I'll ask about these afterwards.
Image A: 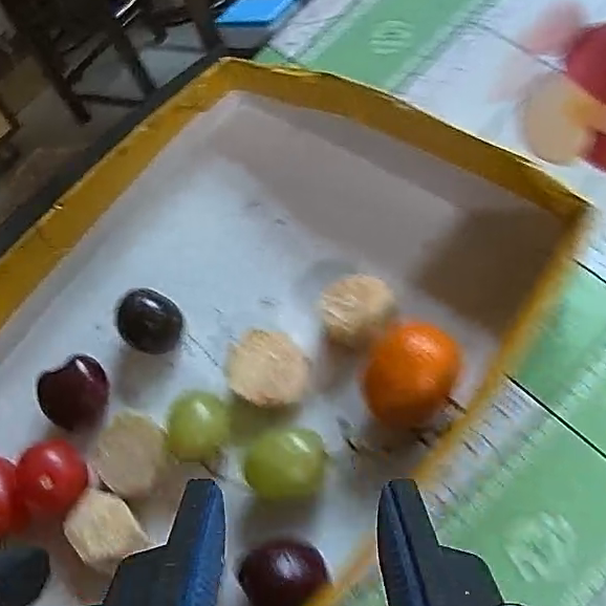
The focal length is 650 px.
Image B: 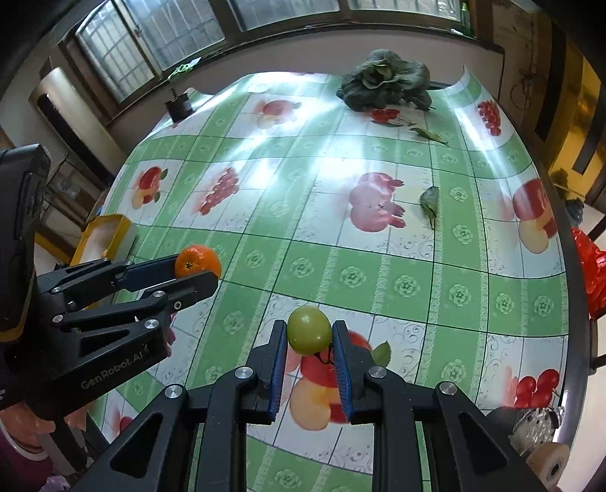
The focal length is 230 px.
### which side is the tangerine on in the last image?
left

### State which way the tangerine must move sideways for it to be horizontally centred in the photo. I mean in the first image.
left

